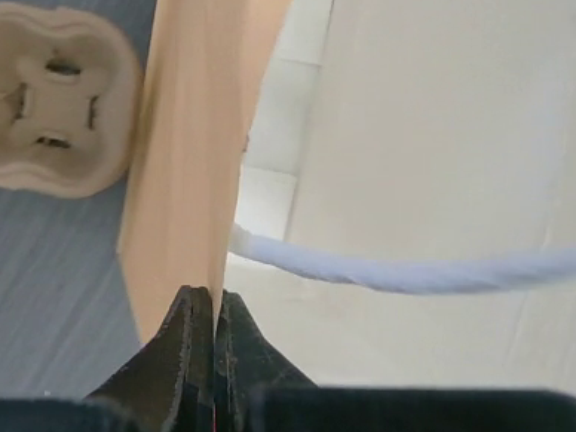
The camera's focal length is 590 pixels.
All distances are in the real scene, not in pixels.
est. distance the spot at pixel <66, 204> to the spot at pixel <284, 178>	0.15 m
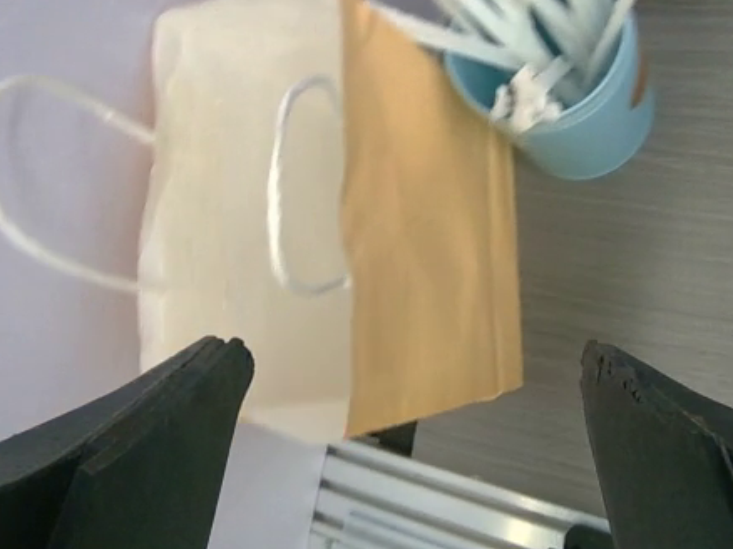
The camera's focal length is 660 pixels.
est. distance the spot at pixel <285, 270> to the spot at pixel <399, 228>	0.07 m
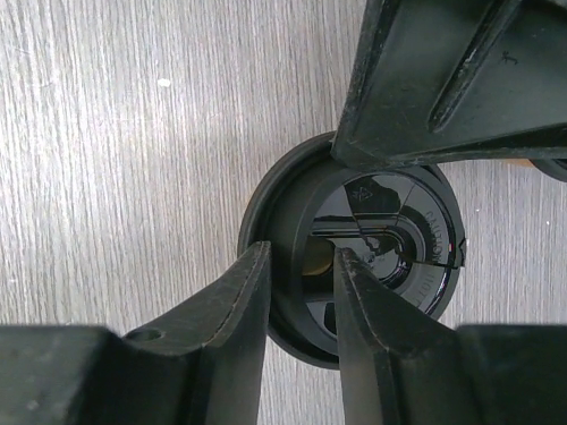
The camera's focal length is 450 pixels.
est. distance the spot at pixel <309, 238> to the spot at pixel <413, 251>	0.04 m
